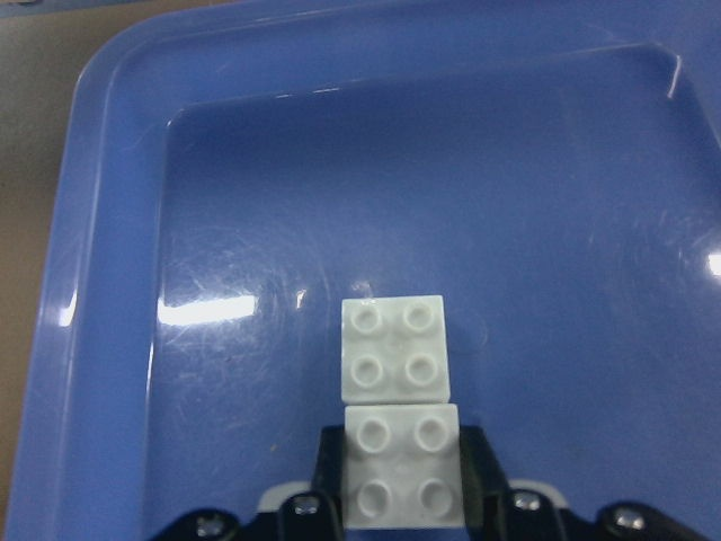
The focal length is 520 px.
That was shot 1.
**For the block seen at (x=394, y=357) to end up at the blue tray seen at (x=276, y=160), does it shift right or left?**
left

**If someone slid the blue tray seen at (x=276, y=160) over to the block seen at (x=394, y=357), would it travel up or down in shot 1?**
down

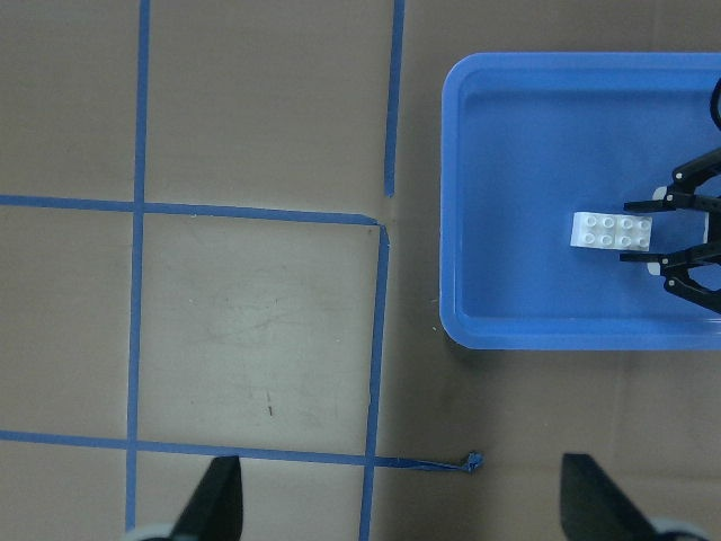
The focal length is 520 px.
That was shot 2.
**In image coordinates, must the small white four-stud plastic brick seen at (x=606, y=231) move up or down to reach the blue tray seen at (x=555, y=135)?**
up

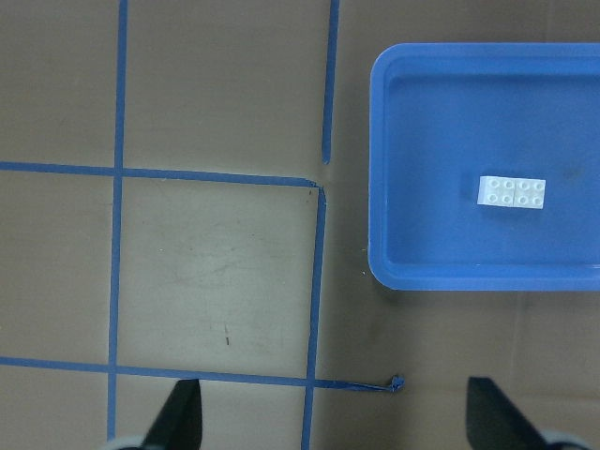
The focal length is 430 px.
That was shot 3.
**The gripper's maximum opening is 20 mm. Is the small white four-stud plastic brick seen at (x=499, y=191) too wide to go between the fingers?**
yes

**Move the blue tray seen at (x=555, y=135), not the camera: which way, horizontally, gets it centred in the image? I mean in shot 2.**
left

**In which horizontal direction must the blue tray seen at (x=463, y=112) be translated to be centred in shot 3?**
left

